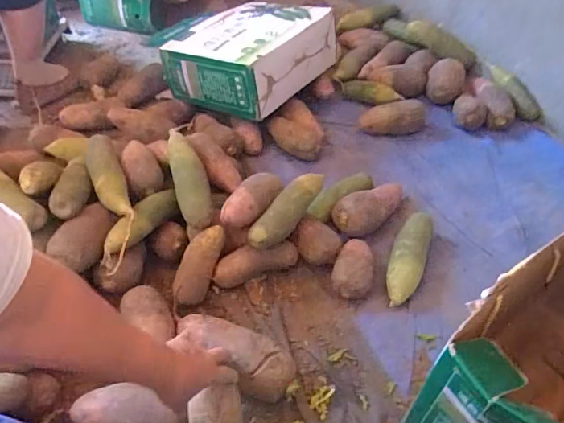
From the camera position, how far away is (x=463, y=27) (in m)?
1.194

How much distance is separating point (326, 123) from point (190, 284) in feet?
1.774

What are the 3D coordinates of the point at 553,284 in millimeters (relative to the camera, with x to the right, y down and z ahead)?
(427, 114, 717)

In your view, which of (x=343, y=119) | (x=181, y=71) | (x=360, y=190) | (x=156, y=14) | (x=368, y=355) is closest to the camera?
(x=368, y=355)

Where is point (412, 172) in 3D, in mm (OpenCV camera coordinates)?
(284, -85, 996)

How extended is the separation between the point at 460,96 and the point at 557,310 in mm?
568

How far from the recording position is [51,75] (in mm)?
1144

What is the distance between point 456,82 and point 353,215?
1.577 feet

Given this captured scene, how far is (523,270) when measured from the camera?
53.5 centimetres

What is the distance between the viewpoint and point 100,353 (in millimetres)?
390

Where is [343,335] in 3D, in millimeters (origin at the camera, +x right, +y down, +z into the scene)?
(100, 204, 753)

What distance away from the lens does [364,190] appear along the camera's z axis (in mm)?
886

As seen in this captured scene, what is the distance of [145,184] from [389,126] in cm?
57.7

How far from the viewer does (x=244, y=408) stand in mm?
655

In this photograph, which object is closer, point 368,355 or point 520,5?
point 368,355

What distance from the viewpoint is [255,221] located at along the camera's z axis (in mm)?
786

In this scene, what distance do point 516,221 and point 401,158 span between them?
10.72 inches

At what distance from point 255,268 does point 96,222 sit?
0.888 ft

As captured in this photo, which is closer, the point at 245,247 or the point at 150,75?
the point at 245,247

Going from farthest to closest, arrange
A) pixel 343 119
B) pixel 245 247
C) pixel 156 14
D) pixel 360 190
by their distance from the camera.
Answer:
pixel 156 14
pixel 343 119
pixel 360 190
pixel 245 247

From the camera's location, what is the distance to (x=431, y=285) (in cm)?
81.2

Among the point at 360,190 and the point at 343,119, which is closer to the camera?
the point at 360,190

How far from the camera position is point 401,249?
81.3cm
